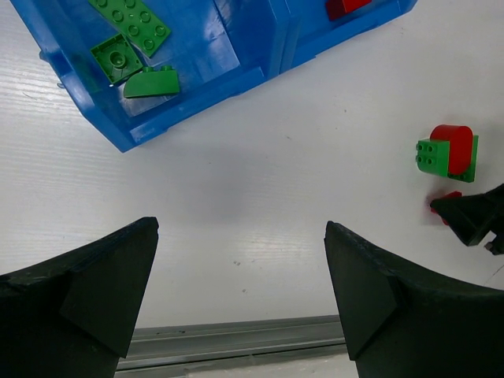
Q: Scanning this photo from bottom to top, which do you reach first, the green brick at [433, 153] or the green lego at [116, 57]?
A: the green brick
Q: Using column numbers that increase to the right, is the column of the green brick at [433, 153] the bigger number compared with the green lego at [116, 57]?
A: yes
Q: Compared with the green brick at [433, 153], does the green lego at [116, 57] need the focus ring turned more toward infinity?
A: no
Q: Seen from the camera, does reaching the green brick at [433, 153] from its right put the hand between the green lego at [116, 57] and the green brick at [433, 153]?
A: no
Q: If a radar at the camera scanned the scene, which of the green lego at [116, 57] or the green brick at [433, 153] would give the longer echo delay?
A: the green brick
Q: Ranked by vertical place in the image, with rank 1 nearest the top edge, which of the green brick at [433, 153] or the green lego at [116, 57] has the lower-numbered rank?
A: the green lego
